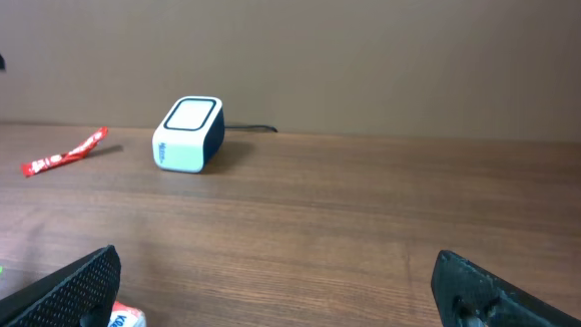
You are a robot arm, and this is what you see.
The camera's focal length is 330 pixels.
Question: If this photo were rotated a full 360 degrees, would the red snack bar wrapper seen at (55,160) end up to the right or left of the white barcode scanner?
Answer: Left

Question: Moving the white barcode scanner only sideways to close the gap with the red snack bar wrapper, does it go right or left?
Answer: Left

